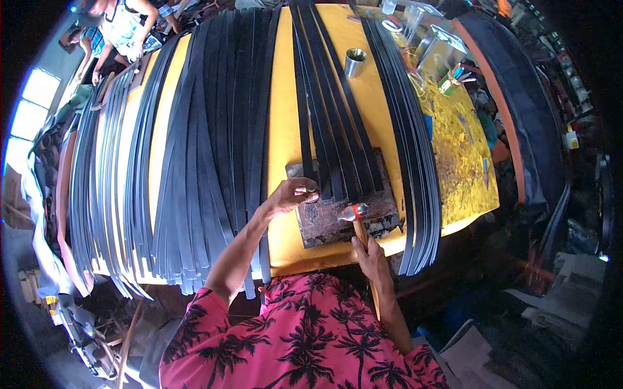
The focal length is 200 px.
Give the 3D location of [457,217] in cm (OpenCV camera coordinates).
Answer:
(54.2, 4.1, 57.5)

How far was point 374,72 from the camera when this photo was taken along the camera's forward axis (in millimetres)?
611

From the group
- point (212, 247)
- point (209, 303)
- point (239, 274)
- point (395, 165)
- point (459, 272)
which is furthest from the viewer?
point (459, 272)

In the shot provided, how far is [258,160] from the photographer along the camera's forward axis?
57.8 cm

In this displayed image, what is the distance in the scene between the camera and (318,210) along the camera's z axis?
21.74 inches

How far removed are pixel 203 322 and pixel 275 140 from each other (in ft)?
1.714

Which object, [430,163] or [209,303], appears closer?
[209,303]

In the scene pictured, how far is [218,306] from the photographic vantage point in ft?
0.953

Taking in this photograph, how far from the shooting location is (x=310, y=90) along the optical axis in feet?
1.972

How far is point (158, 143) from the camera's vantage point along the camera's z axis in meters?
0.569

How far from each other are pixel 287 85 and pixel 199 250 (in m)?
0.611

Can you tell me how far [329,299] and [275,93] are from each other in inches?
25.49

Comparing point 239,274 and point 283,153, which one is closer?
point 239,274

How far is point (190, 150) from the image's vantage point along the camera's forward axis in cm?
52.9

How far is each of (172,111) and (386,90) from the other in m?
0.808

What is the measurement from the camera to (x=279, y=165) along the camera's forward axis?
584 mm

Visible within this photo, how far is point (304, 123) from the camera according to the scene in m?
0.593

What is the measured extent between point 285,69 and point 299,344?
0.797 m

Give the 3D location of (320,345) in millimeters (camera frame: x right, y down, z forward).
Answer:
(20, 224, 262)

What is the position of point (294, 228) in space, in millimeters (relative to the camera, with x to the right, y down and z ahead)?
(-38, 64, 568)

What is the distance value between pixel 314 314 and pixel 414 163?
0.535 metres

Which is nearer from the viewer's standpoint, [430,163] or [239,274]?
[239,274]

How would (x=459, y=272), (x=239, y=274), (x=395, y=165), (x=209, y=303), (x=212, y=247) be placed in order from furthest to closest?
1. (x=459, y=272)
2. (x=395, y=165)
3. (x=212, y=247)
4. (x=239, y=274)
5. (x=209, y=303)
